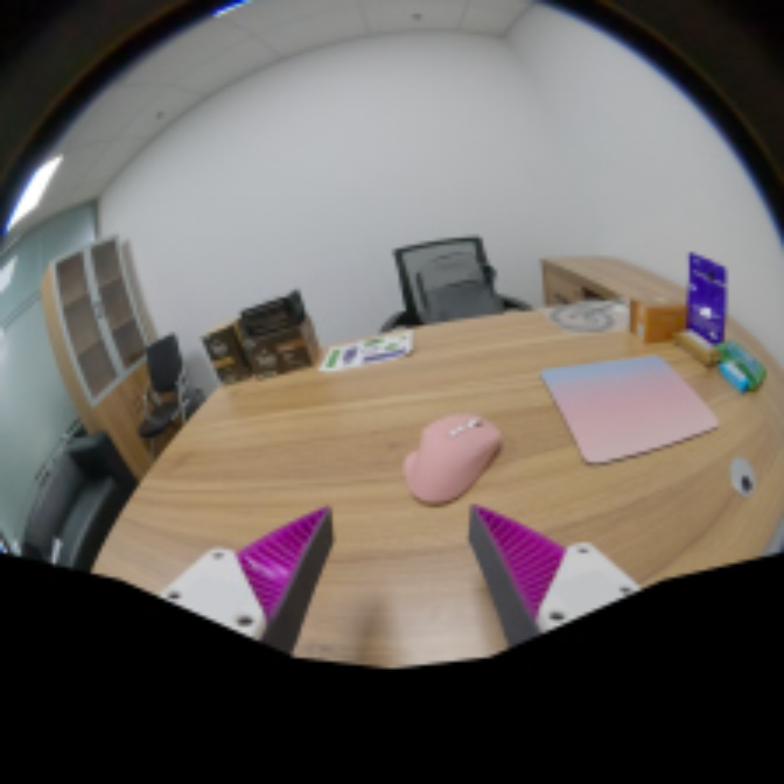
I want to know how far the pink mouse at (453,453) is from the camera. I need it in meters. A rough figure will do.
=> It's about 0.29 meters away.
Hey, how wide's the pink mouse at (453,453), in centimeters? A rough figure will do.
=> Around 7 centimeters across.
